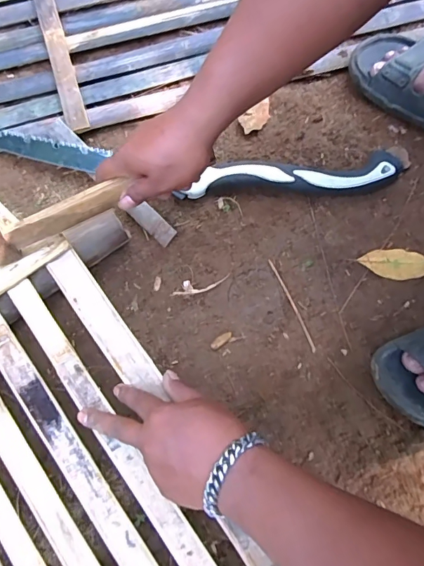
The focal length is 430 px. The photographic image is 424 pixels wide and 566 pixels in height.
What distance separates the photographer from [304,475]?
1.080ft

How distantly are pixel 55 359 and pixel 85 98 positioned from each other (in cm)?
37.5

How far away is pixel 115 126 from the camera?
607 millimetres

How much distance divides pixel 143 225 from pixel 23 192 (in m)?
0.171

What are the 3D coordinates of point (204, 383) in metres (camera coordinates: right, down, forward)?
(-0.009, 0.119, 0.524)

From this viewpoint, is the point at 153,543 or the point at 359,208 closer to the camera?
the point at 153,543

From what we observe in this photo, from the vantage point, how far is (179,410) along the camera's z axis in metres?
0.381

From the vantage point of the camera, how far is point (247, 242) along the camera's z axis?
57.4 centimetres

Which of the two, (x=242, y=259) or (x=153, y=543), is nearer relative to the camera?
(x=153, y=543)

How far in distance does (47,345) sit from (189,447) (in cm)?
19.9

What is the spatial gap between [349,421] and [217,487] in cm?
23.0

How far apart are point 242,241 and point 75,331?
9.55 inches

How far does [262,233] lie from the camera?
57.9 centimetres

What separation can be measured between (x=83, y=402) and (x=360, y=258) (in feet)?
1.248

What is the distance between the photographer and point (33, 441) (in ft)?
1.623

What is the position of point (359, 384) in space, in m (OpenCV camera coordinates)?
(0.176, 0.121, 0.531)

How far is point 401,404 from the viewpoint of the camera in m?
0.501

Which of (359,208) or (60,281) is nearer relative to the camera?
(60,281)

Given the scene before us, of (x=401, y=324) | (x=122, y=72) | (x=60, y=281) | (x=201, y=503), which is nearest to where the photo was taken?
(x=201, y=503)

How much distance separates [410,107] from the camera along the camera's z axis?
60.1 centimetres

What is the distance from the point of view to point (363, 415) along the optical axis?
52.2cm

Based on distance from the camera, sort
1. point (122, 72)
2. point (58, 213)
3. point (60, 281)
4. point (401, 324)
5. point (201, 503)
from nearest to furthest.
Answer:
point (201, 503)
point (58, 213)
point (60, 281)
point (401, 324)
point (122, 72)

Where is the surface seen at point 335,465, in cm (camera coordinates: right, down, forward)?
(14.0, 20.8, 50.9)
